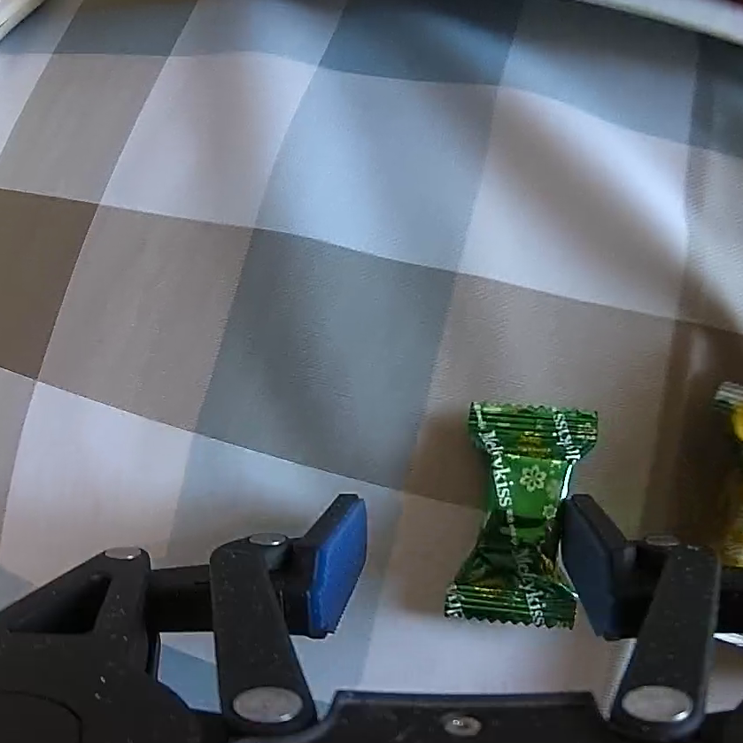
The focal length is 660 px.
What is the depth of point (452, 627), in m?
0.163
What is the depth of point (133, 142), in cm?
19.9
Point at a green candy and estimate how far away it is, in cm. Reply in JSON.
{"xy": [522, 514], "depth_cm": 14.9}
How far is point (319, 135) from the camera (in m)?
0.196
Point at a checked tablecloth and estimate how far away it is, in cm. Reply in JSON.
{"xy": [282, 274], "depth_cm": 18.6}
